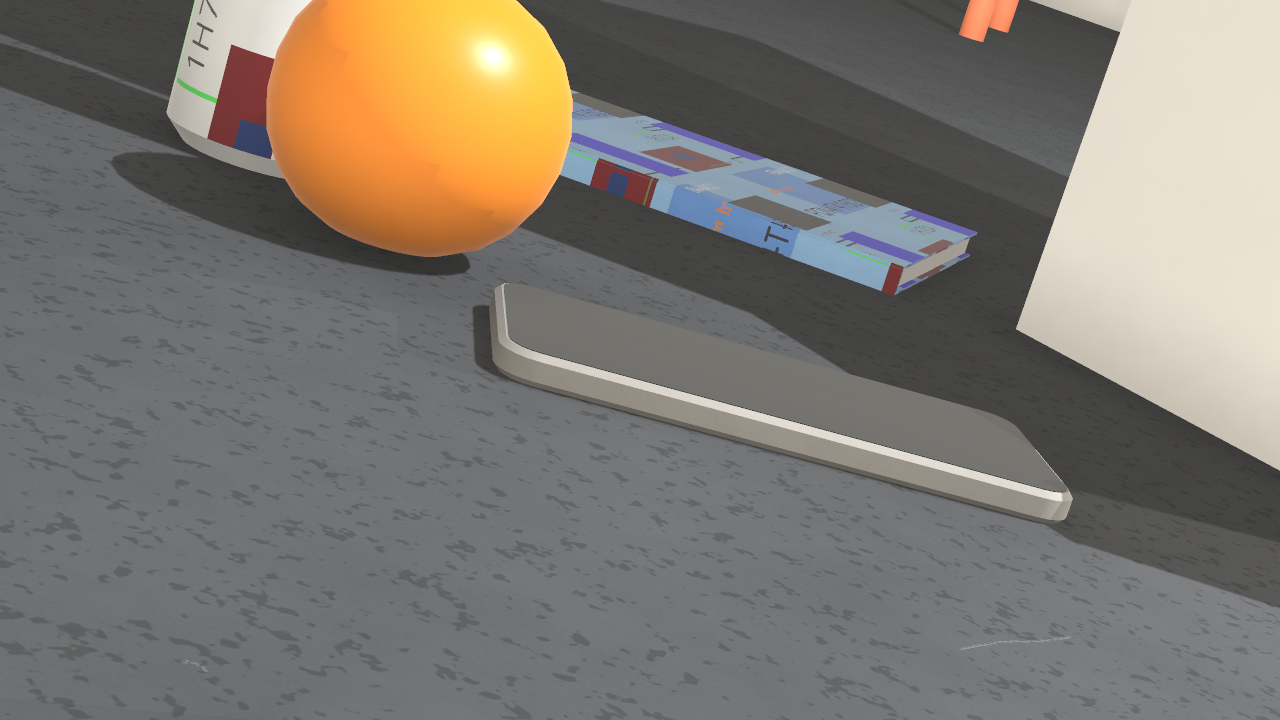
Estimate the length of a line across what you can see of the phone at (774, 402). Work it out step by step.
True span ~ 14.6 cm
Edges: (490, 325), (1060, 480)
Span in pixels = sqrt((1060 - 490)**2 + (480 - 325)**2) = 591 px
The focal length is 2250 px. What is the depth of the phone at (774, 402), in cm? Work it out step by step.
Distance from the camera = focal length * true span / span in pixels = 2250 * 14.6 / 591 = 55.6 cm
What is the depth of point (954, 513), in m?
0.527
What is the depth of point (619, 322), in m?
0.576
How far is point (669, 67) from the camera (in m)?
1.266
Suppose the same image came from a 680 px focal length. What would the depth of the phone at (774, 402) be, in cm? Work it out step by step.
Distance from the camera = focal length * true span / span in pixels = 680 * 14.6 / 591 = 16.8 cm
